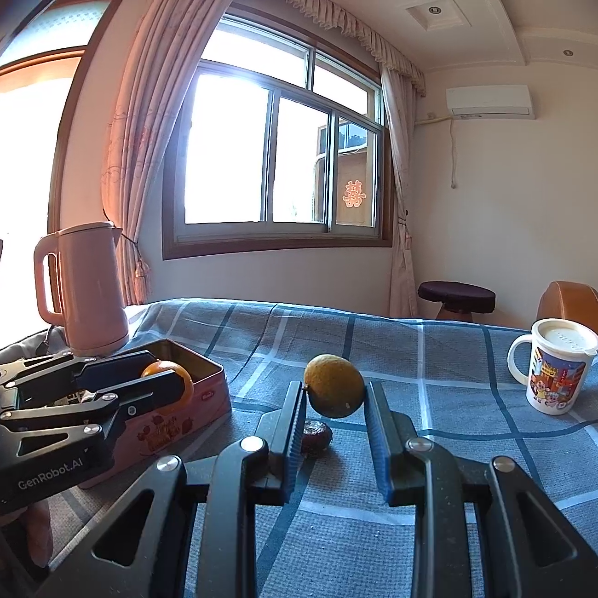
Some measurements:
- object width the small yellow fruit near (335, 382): 23 millimeters
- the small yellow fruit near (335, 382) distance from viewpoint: 112 millimeters
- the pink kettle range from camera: 360 millimeters
